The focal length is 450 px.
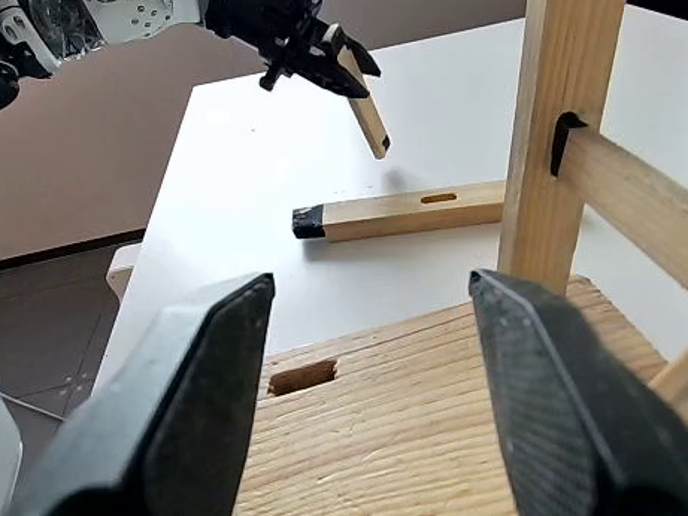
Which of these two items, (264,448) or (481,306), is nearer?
(481,306)

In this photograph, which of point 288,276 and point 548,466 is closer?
point 548,466

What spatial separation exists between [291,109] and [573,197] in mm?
514

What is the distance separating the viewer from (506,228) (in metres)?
0.231

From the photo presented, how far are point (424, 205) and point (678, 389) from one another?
263 mm

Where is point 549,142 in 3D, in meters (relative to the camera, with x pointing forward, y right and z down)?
(0.195, 0.092, -0.052)

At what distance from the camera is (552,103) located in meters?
0.185

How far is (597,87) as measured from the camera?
0.593 ft

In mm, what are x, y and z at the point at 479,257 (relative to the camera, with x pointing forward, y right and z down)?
(339, 104, -1)

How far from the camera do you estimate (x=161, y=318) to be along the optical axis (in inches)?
3.03

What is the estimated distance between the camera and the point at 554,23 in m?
0.169

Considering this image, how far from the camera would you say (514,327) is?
3.01 inches

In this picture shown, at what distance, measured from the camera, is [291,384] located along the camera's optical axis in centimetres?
26.3

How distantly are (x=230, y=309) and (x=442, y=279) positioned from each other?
0.869ft

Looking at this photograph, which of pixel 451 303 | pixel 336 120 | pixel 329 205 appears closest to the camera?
pixel 451 303

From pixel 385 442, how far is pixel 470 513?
5.0 centimetres

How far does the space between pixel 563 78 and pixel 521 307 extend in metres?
0.147

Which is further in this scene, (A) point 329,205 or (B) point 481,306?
(A) point 329,205

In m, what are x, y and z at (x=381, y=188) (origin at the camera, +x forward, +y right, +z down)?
(0.443, 0.037, -0.068)

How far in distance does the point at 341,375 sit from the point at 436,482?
79 mm

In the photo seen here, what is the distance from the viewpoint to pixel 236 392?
0.081 metres

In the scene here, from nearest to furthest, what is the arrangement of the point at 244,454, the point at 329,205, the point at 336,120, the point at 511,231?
the point at 244,454
the point at 511,231
the point at 329,205
the point at 336,120

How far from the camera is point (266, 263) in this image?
0.393 m
